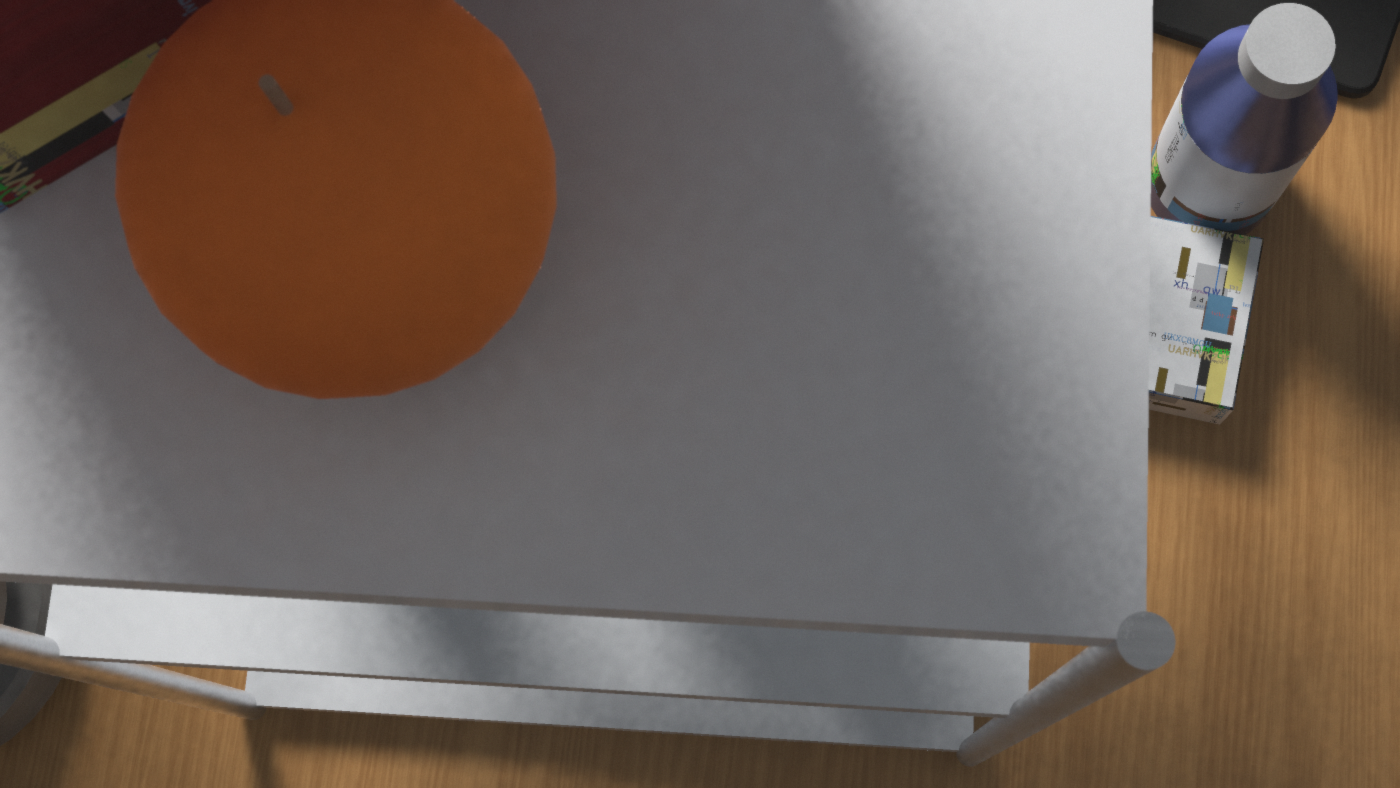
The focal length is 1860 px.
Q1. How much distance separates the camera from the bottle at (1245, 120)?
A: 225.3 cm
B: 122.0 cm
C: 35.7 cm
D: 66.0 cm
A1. D

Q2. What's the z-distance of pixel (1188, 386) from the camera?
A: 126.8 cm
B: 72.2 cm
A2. B

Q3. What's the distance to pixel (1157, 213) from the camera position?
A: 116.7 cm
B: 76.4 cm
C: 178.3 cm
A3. B

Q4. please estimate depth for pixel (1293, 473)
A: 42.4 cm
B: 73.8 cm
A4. B

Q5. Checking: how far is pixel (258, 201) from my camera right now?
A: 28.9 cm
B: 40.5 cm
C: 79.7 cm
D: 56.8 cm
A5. A

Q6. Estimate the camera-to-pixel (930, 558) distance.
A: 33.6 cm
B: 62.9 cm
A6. A

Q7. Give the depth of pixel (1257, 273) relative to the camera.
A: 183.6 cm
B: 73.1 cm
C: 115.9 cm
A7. B

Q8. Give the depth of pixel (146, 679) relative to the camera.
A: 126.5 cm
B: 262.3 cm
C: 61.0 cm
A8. C

